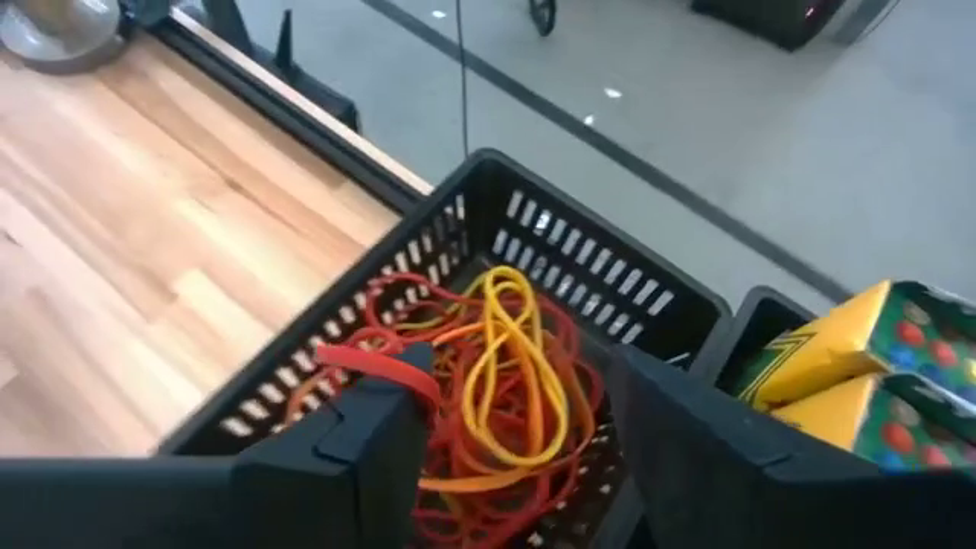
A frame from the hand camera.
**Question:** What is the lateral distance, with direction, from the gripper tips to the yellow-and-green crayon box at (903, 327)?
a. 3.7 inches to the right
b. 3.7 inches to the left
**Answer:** a

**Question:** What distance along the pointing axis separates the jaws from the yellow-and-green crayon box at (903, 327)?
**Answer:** 0.6 inches

